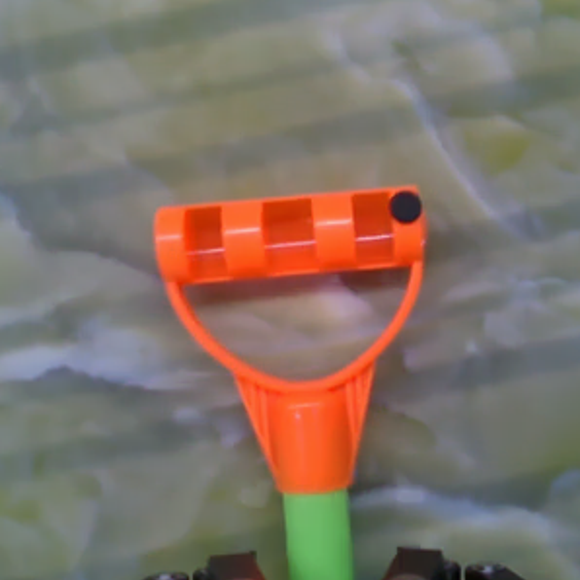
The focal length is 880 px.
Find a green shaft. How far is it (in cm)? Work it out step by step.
Location: (316, 512)
Edges: (286, 546), (350, 541)
Apparent size = √((350 - 286)² + (546 - 541)²) = 64 px
True size ≈ 1.8 cm
Distance = focal length × true size / apparent size = 880 × 1.8 / 64 = 24.8 cm
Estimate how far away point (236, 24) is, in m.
0.26
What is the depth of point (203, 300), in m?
0.27
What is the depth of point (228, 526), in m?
0.28
